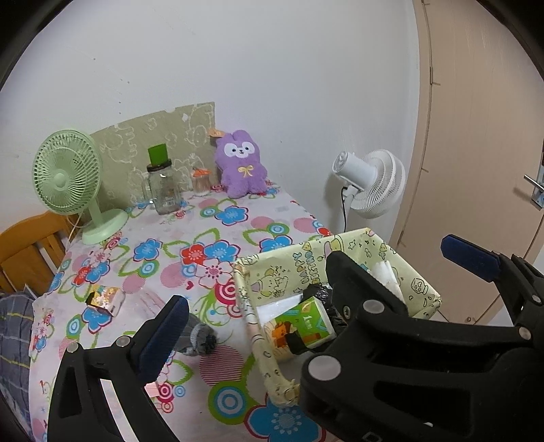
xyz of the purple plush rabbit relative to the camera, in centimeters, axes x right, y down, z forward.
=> (-10.6, -23.8, 55.9)
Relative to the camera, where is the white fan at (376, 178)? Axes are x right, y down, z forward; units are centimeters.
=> (37.8, -21.7, 68.4)
